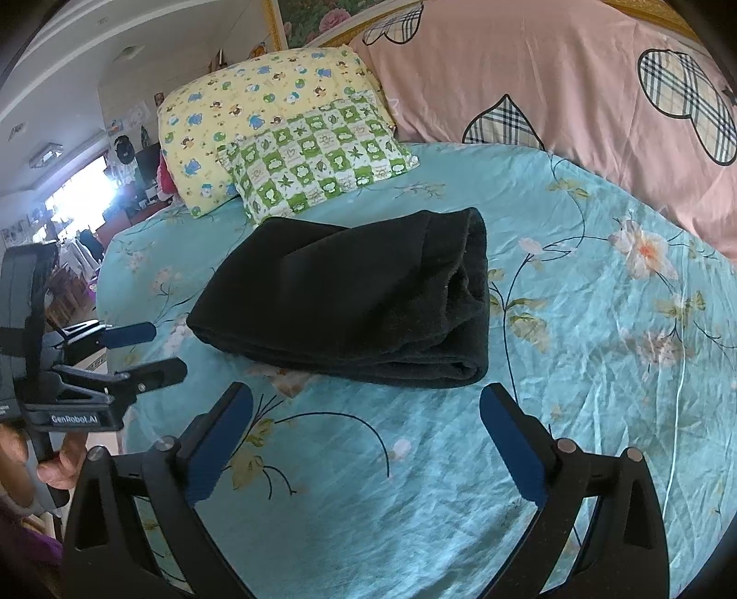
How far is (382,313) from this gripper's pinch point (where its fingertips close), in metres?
0.06

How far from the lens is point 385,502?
0.14 m

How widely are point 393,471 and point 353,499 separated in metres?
0.03

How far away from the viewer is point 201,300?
236 millimetres

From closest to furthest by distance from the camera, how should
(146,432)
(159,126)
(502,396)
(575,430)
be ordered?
(502,396)
(575,430)
(146,432)
(159,126)

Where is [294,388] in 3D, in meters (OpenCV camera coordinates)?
(-0.056, 0.066, 0.211)

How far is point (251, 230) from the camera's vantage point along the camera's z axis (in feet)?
1.55

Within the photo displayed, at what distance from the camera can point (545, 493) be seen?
0.175ft

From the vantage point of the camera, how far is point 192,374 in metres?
0.24

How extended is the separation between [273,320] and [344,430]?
0.304 feet

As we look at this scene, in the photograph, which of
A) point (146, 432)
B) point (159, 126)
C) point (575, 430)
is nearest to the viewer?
point (575, 430)

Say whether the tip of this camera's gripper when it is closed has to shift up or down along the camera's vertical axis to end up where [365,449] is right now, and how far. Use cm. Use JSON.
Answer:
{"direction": "down", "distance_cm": 5.7}

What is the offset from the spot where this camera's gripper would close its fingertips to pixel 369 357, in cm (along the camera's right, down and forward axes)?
(0.2, -0.3, 4.8)

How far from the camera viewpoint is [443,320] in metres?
0.15

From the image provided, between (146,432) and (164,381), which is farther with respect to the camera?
(146,432)

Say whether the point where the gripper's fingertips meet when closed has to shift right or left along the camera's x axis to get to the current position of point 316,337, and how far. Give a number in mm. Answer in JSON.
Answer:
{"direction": "left", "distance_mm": 34}

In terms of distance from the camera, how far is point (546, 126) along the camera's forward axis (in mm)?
323

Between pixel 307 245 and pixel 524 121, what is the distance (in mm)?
426

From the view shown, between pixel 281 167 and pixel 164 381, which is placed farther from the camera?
pixel 281 167

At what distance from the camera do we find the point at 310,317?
19.0 cm

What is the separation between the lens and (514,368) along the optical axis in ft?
0.59

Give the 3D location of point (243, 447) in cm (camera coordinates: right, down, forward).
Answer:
(-8.9, 10.5, 17.6)

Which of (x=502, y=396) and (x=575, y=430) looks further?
(x=575, y=430)

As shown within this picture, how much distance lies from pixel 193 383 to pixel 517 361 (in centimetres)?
28.1

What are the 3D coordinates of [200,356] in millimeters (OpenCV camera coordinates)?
(-170, 54, 255)

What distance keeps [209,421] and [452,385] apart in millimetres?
153

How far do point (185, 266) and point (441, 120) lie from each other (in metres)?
0.56
